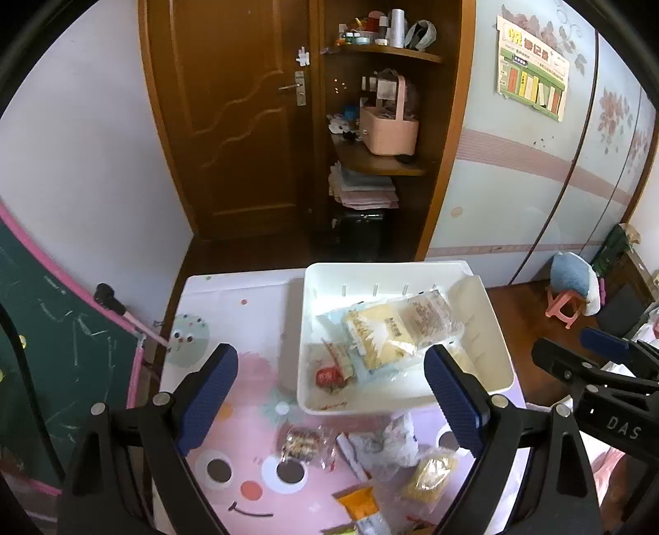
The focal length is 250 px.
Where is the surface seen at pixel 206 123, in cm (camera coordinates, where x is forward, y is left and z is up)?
(104.5, 64.6, 82.9)

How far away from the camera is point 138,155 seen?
866mm

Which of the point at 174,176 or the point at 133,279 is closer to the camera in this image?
the point at 133,279

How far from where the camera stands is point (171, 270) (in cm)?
126.8

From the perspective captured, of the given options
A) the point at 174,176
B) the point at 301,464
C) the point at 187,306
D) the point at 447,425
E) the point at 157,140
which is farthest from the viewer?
the point at 174,176

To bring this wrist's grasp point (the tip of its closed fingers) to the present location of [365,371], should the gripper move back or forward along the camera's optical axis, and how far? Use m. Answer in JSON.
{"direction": "forward", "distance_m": 0.224}

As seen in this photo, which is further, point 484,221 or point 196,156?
point 196,156

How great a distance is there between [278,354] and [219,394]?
34.1 centimetres

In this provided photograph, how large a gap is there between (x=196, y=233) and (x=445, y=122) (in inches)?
63.22

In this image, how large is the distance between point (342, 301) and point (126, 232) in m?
1.029

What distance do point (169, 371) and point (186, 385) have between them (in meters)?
0.415

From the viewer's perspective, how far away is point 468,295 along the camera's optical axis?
434 millimetres

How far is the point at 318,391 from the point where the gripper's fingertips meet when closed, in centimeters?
26.7

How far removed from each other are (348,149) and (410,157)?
24.1cm

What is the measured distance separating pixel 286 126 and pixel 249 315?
110.0 cm

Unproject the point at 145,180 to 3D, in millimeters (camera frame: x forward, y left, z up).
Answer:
(964, 921, 501)

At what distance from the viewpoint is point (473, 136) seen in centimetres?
63.1

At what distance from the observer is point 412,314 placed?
16.57 inches

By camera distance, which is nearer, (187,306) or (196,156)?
(187,306)

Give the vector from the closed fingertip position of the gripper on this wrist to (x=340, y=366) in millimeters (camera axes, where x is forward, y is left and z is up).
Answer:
(214, -18, -90)

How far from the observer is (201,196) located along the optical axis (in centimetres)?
138.4

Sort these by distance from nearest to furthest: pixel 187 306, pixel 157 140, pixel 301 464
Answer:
pixel 301 464
pixel 187 306
pixel 157 140

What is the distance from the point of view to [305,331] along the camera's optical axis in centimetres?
36.3

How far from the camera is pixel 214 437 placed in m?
0.315

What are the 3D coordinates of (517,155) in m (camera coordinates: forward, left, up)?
(0.672, -0.717, 0.467)

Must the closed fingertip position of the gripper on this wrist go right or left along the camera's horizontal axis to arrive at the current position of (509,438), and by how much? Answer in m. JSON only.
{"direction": "right", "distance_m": 0.054}

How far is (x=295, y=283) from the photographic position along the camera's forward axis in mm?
519
